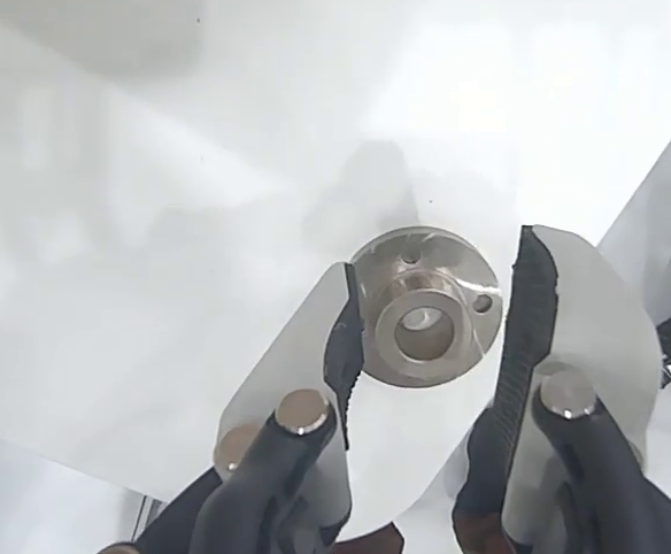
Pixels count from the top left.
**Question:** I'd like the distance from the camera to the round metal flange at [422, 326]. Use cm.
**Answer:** It's about 16.9 centimeters away.

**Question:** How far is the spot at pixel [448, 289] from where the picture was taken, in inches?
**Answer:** It's about 6.5 inches away.

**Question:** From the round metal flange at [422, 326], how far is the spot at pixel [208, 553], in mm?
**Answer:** roughly 108 millimeters

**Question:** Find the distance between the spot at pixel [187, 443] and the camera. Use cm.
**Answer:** That's 21.1 centimeters.

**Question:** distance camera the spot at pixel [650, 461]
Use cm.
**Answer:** Its depth is about 93.4 centimeters.

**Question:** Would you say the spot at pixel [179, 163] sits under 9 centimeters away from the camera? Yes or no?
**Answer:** no

